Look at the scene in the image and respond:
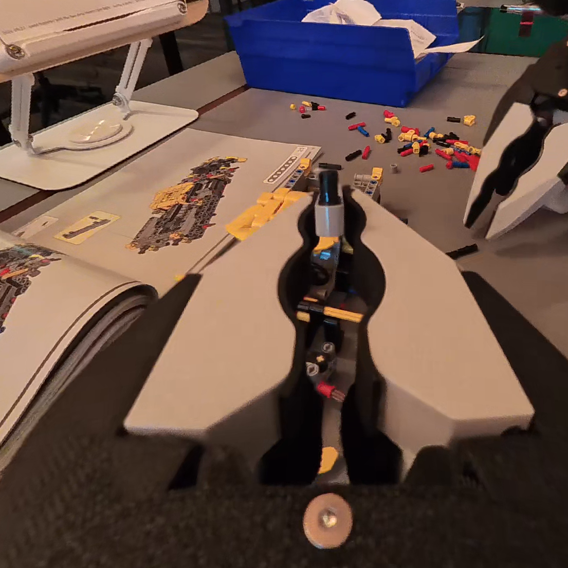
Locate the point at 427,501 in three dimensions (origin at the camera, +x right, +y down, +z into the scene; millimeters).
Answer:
(19, 26, 53)

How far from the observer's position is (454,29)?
572mm

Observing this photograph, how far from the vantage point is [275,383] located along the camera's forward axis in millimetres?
74

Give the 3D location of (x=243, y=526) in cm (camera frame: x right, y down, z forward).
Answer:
(-0.4, 2.8, 5.4)

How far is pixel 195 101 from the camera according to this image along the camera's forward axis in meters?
0.611

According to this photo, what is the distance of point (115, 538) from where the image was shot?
0.056 meters

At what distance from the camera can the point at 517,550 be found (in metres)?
0.048

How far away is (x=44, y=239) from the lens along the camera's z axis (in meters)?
0.383

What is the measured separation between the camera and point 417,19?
23.23 inches

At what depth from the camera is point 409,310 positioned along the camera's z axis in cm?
8.4

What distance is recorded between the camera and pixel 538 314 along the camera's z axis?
253 millimetres

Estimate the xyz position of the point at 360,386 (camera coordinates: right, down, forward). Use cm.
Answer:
(1.6, 1.9, 8.3)
